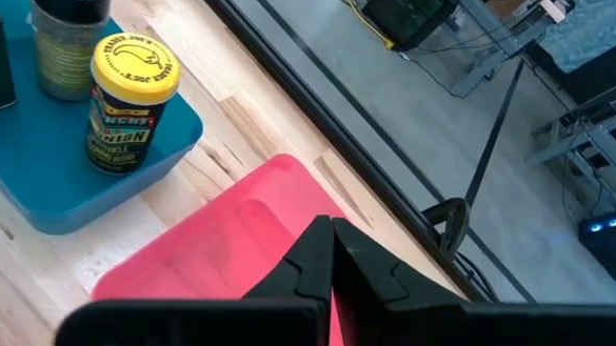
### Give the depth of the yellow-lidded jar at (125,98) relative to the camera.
0.199 m.

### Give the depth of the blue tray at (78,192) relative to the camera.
0.255 m.

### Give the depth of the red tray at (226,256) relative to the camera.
0.297 m.

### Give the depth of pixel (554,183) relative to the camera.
3.054 m.

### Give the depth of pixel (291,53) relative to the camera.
1.960 m.

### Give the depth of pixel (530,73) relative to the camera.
4.300 m.

